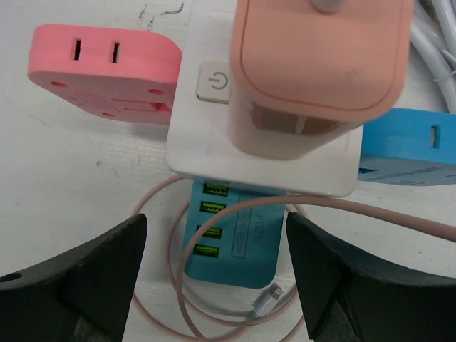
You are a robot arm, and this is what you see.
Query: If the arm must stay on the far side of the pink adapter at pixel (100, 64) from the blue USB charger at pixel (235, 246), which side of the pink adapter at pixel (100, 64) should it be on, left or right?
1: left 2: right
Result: 1
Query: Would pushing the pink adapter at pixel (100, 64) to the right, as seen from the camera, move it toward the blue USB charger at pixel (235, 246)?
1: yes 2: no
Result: 1
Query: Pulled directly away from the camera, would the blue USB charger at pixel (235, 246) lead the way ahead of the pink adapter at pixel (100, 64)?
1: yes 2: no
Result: 1
